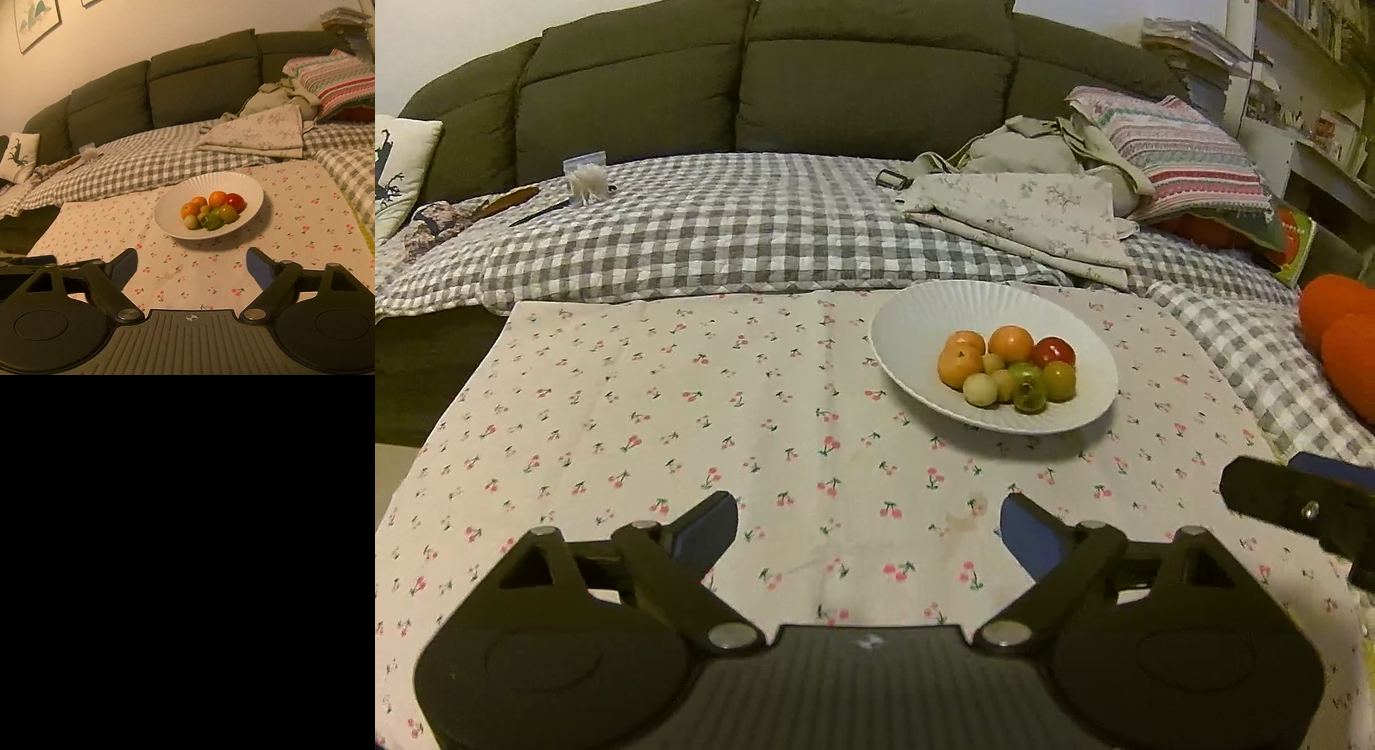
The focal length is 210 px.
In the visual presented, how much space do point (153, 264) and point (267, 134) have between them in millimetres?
485

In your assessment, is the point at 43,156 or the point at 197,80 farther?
the point at 43,156

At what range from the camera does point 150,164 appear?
631 millimetres

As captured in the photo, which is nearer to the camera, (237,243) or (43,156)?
(237,243)

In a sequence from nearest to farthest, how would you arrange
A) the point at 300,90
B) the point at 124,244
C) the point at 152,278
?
the point at 152,278
the point at 124,244
the point at 300,90

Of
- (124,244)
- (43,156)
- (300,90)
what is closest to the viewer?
(124,244)

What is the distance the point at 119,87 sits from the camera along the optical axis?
1.105 metres

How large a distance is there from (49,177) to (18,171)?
49.6cm

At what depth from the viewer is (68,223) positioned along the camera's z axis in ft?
1.912

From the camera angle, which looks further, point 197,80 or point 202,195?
point 197,80

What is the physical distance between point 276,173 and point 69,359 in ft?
1.636

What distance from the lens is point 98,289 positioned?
0.223ft

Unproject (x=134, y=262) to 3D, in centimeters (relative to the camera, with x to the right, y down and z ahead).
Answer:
(-3.1, 4.3, 11.7)

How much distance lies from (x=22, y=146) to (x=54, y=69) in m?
0.634

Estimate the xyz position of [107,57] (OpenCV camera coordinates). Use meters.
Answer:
(-0.533, -0.875, 1.173)

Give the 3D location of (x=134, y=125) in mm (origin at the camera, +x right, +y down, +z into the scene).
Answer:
(-290, -336, 1107)

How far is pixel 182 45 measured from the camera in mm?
1089

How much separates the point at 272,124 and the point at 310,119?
13.1cm

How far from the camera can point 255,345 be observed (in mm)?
41

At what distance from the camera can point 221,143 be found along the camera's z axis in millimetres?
581

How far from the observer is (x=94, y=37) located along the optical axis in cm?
111.6

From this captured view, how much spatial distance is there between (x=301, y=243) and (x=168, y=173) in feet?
1.304

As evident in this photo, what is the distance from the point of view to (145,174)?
24.18 inches
